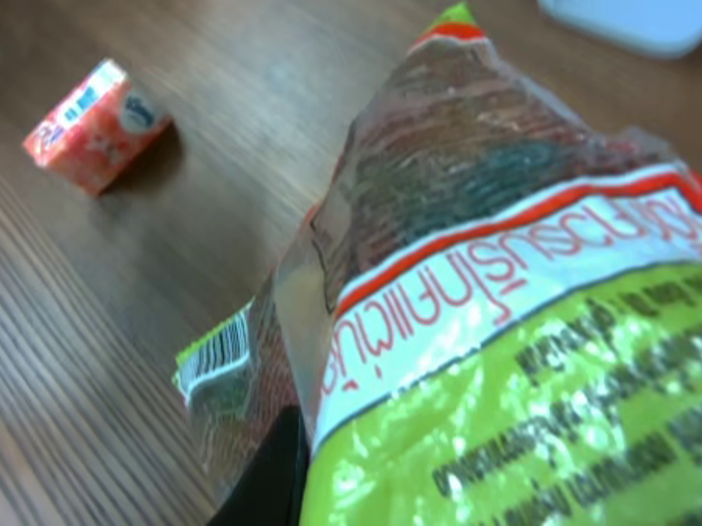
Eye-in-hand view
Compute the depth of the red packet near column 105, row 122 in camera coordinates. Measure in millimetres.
297 millimetres
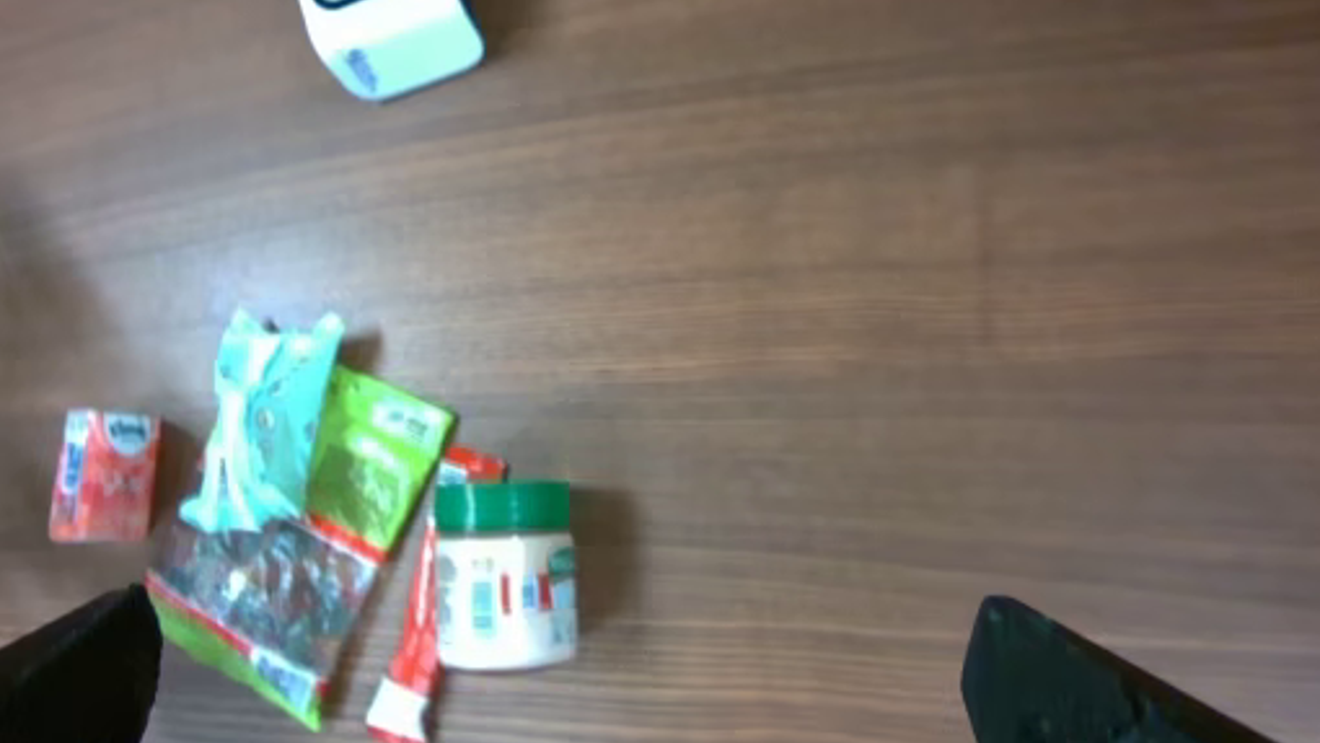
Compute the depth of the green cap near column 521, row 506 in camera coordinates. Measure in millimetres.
377 millimetres
